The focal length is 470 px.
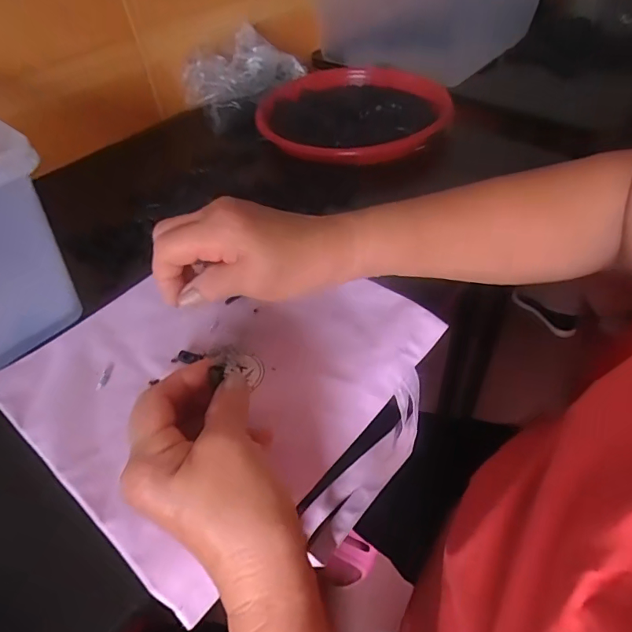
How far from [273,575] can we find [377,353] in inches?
7.00

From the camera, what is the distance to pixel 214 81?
23.38 inches

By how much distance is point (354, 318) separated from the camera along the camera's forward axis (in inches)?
14.59

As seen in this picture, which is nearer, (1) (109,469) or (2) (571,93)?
(1) (109,469)

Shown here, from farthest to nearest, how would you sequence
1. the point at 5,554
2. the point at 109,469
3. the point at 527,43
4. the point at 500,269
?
the point at 527,43 → the point at 5,554 → the point at 500,269 → the point at 109,469

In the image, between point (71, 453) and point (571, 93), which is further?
point (571, 93)

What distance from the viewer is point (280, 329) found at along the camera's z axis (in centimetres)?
37.8

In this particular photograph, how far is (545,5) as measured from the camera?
0.780 m

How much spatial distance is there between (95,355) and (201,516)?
0.205 metres

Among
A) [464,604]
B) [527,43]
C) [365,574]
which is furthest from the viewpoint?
[365,574]

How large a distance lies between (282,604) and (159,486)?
7.6 cm

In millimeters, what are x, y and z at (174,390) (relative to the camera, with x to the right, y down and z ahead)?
(-81, 42, 265)

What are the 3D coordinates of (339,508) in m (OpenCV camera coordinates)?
(0.020, 0.163, 0.396)

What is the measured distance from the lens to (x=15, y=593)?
19.14 inches

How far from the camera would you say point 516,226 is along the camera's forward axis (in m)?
0.326

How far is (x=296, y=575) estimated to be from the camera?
214mm

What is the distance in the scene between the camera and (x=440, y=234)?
31.4cm

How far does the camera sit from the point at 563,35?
771mm

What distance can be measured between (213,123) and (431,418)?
477 millimetres

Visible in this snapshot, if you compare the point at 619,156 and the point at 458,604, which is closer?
the point at 458,604

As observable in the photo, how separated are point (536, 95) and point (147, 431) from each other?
716mm

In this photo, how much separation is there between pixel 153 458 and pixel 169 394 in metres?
0.044

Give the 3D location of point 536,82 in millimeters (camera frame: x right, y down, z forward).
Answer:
(321, -340, 678)
